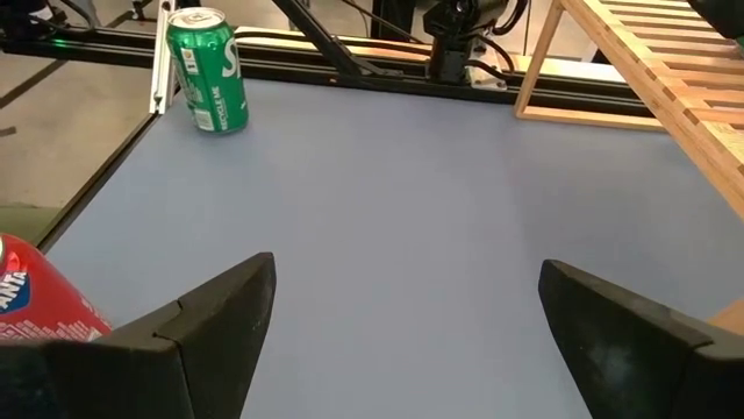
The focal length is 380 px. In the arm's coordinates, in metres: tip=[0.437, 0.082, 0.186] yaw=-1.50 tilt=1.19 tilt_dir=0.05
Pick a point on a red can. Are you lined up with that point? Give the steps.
Red can: at (48, 312)
Going straight down, the gripper lands: below the image
Offset right in the image ≈ -0.174 m
Offset up in the image ≈ 0.037 m
Image right, in the arm's axes = (cos(yaw), sin(yaw)) = (cos(-1.50), sin(-1.50)) = (0.071, -0.997)
Image up, in the arm's axes = (-sin(yaw), cos(yaw)) = (0.997, 0.071)
Move = offset right · image right + offset up · image up = -0.174 · (0.071, -0.997) + 0.037 · (0.997, 0.071) = (0.025, 0.176) m
Target = tip + move = (0.437, 0.082) + (0.025, 0.176) = (0.462, 0.258) m
Length of the move = √(0.025² + 0.176²) = 0.178 m
Lined up (within 0.02 m)? 0.178 ≥ 0.02, so no
